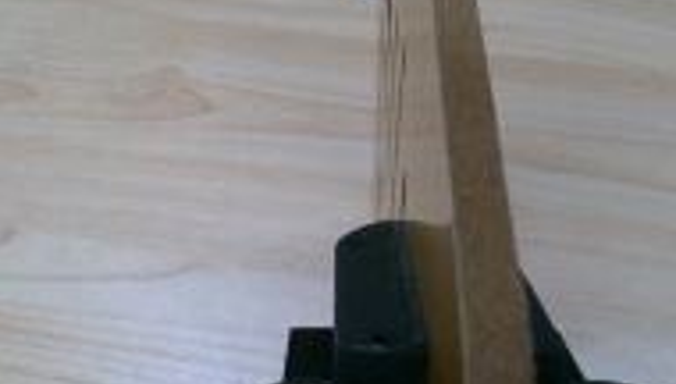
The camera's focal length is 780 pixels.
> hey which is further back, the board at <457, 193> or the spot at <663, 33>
The spot at <663, 33>
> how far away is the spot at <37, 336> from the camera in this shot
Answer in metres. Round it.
0.22 m
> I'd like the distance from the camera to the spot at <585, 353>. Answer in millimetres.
202 mm
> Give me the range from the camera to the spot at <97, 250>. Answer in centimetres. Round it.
24 cm
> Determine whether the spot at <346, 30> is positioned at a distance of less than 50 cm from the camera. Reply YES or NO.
YES
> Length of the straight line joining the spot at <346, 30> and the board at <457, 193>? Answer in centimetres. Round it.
22 cm
